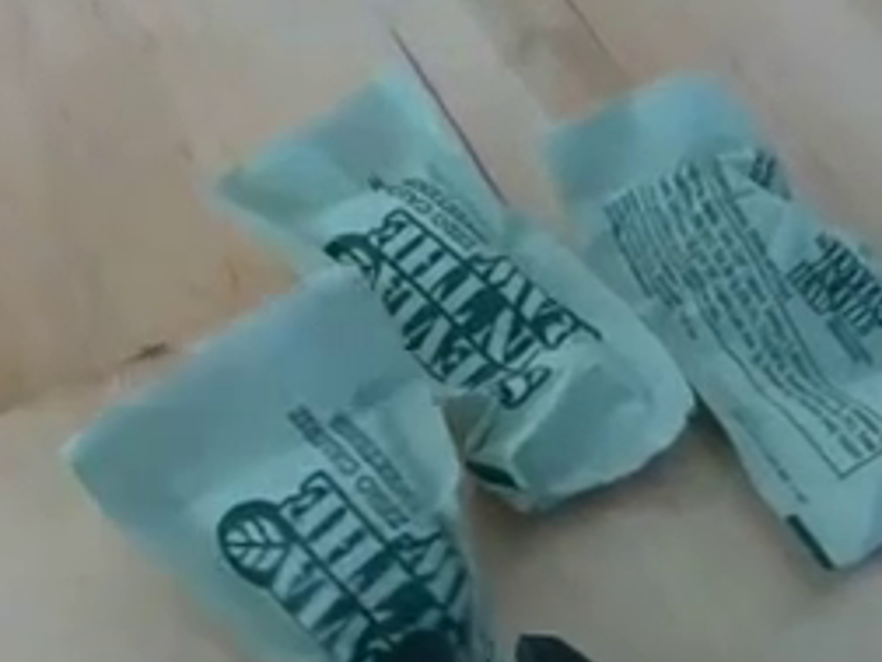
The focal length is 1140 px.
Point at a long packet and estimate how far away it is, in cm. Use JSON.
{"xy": [271, 471], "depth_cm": 11.3}
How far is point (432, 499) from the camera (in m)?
0.11
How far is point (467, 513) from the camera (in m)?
0.12
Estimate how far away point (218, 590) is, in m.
0.11
